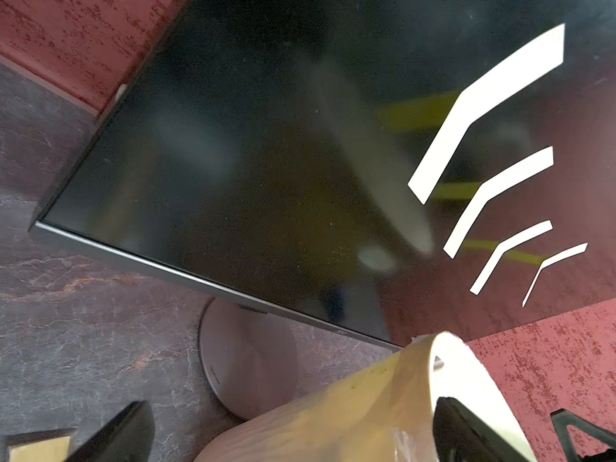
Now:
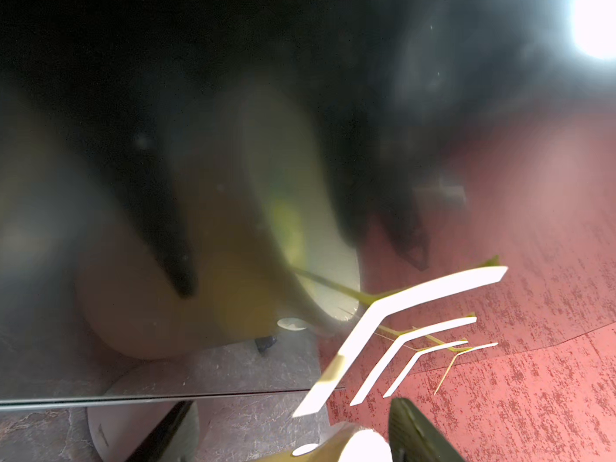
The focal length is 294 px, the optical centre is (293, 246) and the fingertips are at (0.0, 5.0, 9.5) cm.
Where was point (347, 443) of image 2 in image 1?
[432, 341]
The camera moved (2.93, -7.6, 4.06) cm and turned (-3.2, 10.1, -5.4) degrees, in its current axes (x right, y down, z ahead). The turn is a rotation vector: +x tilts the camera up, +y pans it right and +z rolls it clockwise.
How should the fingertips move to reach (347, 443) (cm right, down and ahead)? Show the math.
Match in image 1: (432, 341)
Lens distortion: small
Corrected for the turn = (432, 341) rotated by (3.2, -10.1, 5.4) degrees = (363, 327)
Parallax in y = 327 − 443 = -116 px
Pixels from centre = 327 − 246 = 81 px
Depth = (focal length × move down − pixels from centre × move ahead) / parallax = (294 × (-7.6) − 81 × 4.06) / (-116) = (-2234.4 − 328.86) / (-116) = -2563.26 / (-116) = 22.1 cm
Right of the camera ≈ 4.0 cm
Down from the camera ≈ 13.9 cm
Offset = (right, down, depth) − fingertips = (4.0, 13.9, 22.1) − (0.0, 5.0, 9.5) = (4.0, 8.9, 12.6) cm
If I closed now, would that point be between the fingertips? no
